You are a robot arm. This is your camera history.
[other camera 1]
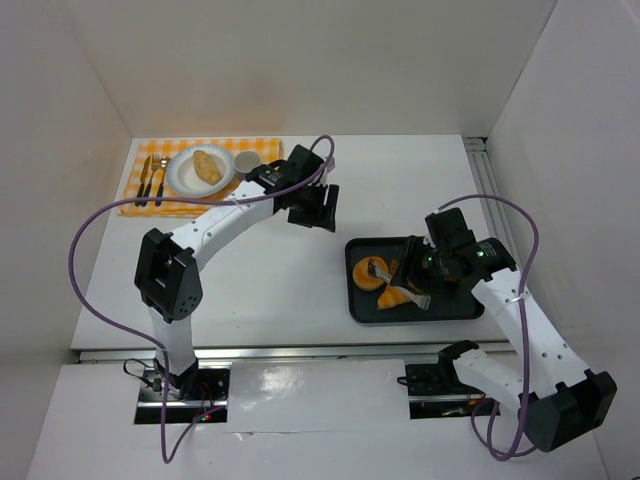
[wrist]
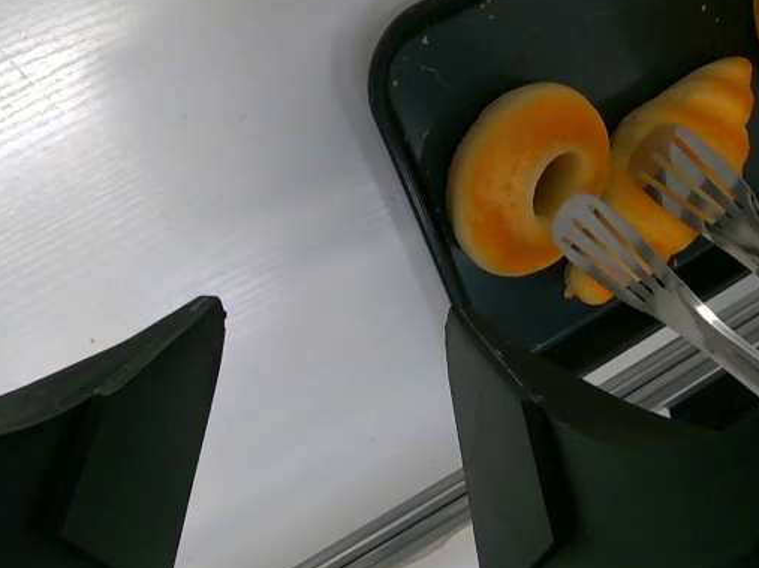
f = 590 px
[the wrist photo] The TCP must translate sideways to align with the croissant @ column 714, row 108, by 0.193 metres right.
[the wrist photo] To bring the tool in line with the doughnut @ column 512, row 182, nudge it right.
